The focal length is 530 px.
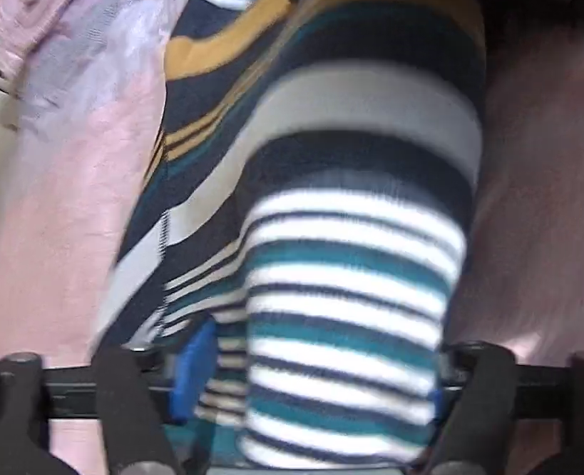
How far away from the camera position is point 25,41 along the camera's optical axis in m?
1.15

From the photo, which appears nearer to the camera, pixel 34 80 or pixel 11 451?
pixel 11 451

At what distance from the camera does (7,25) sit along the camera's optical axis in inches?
45.16

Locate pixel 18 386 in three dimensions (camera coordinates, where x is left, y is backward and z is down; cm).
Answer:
(4.8, -8.2, 2.7)

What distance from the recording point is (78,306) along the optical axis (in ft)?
1.70

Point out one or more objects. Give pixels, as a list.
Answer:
- striped garment (364, 166)

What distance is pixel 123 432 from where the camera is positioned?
7.3cm

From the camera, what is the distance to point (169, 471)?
6.4 centimetres

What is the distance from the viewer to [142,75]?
595 mm

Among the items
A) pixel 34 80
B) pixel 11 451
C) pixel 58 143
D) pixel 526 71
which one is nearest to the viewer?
pixel 11 451

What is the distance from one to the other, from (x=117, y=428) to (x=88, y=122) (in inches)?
29.20

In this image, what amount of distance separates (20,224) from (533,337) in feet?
3.34

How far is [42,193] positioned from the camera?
85.6cm

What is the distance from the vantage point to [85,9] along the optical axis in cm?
102.0

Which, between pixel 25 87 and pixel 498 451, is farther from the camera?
pixel 25 87

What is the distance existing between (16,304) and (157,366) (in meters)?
0.81

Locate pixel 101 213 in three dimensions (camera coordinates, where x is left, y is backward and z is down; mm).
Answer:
(204, -543, -24)

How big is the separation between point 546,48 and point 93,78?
31.43 inches
